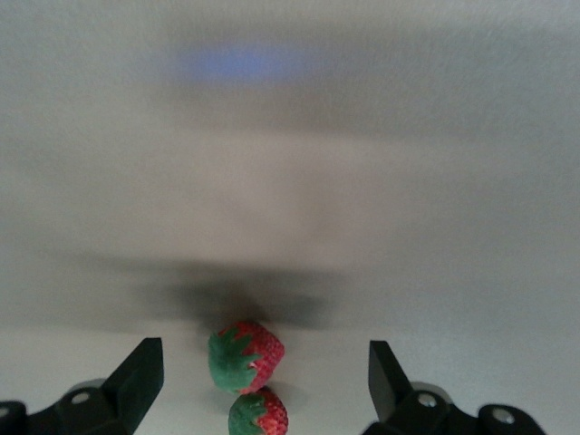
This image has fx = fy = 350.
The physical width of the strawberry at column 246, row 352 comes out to 0.033 metres.
